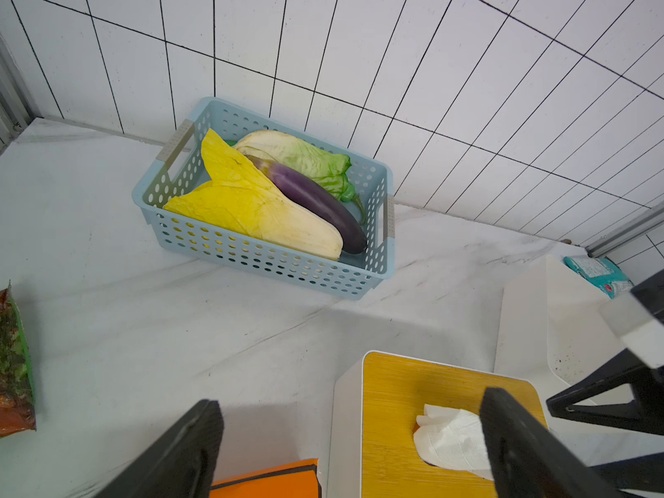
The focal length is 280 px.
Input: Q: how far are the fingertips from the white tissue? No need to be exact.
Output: around 0.20 meters
